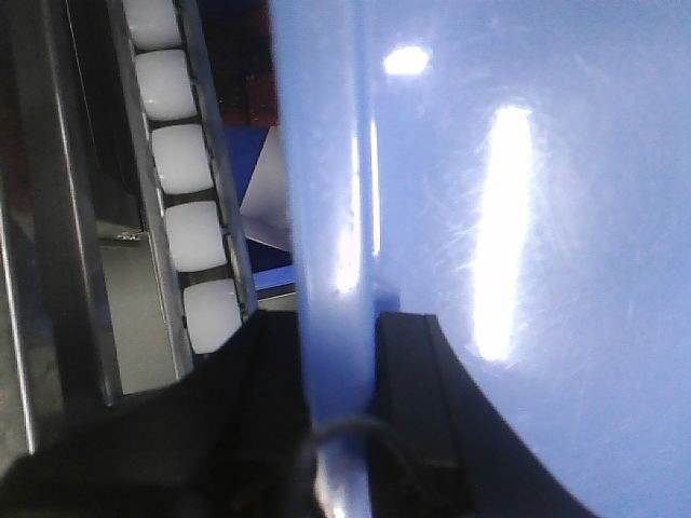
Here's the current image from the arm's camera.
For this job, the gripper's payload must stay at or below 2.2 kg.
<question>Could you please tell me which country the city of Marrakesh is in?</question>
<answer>Morocco</answer>
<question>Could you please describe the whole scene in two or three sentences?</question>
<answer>A large, shiny blue plastic object fills the right side of the view, with black gripper fingers at its lower edge. On the left, a row of white rollers sits between metal rails. Some dark red, blue and pale items are partly visible behind them.</answer>
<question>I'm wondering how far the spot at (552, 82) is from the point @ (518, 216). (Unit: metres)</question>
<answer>0.035m.</answer>
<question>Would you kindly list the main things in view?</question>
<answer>There are white rollers, metal rails, a large blue plastic object and black gripper fingers.</answer>
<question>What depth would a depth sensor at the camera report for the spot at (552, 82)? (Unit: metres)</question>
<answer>0.138m.</answer>
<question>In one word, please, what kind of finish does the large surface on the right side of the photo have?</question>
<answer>Glossy</answer>
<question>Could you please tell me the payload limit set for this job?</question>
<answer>2.2 kg</answer>
